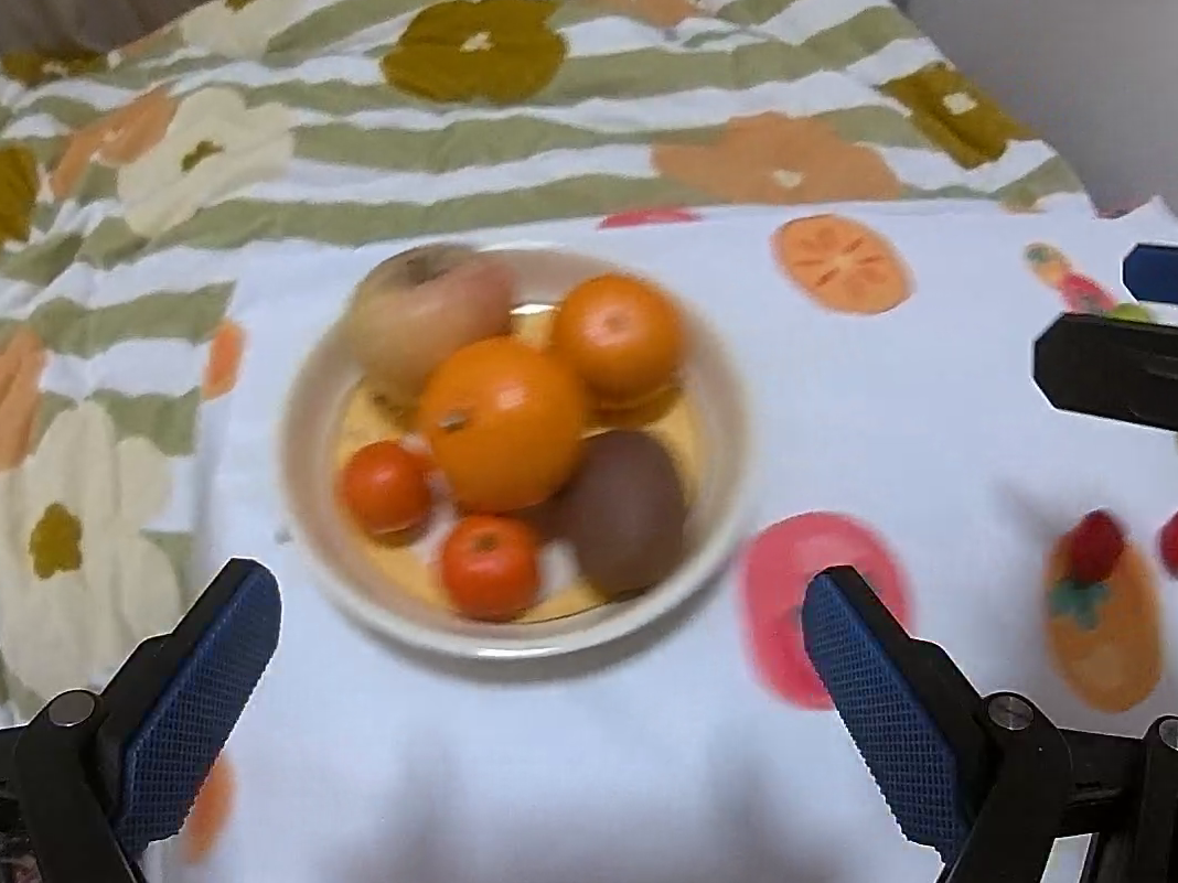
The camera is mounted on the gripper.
(1) What's the minimum gripper opening that fits around the kiwi at x=624, y=508, in centimetres? Round it.
Solution: The real-world width of the kiwi at x=624, y=508 is close to 4 centimeters.
(2) From where this photo was taken, how far away is the kiwi at x=624, y=508, in centimetres? Round it.
Solution: Measured from the camera, the kiwi at x=624, y=508 is 23 centimeters away.
(3) Can you tell how far the apple at x=435, y=300 is from the camera, in centimetres? Round it.
Solution: The depth of the apple at x=435, y=300 is 26 centimeters.
